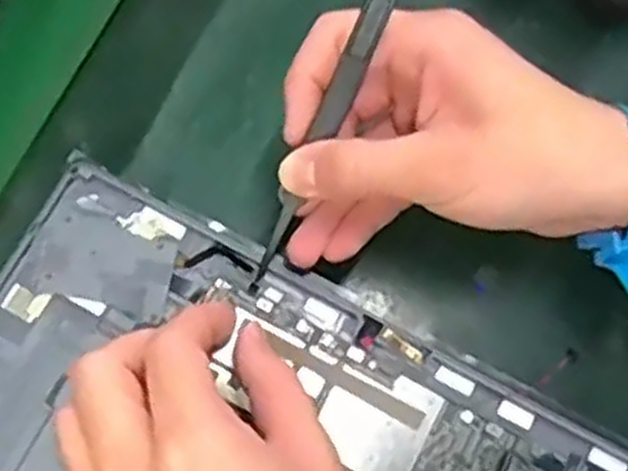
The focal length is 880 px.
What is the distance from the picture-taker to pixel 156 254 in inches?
12.87

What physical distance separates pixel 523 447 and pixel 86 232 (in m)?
0.179

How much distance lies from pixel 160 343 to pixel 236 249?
0.064 metres

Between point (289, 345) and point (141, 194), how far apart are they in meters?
0.080

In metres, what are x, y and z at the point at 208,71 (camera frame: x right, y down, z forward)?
(-0.046, -0.071, 0.382)

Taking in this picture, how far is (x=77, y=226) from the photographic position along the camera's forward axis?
33.1cm

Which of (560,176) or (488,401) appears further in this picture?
(488,401)

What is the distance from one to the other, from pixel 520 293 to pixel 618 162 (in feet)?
0.314

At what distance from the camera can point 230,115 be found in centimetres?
38.1

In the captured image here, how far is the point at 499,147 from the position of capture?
0.280 metres

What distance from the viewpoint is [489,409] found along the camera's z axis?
32.4cm

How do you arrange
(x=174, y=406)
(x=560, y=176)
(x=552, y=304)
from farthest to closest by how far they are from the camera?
(x=552, y=304), (x=560, y=176), (x=174, y=406)

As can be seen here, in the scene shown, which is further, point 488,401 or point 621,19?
point 621,19

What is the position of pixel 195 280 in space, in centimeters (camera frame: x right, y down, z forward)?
(-4.4, 1.7, 33.0)

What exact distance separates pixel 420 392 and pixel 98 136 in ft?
0.549

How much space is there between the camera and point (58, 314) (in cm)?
32.7

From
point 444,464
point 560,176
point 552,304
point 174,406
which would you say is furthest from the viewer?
point 552,304

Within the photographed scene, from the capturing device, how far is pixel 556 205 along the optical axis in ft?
0.949

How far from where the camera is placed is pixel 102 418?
26.5 centimetres

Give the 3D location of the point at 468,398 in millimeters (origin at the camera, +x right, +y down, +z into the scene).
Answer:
(57, 60, 326)

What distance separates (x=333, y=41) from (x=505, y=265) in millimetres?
125

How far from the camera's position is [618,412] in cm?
36.5
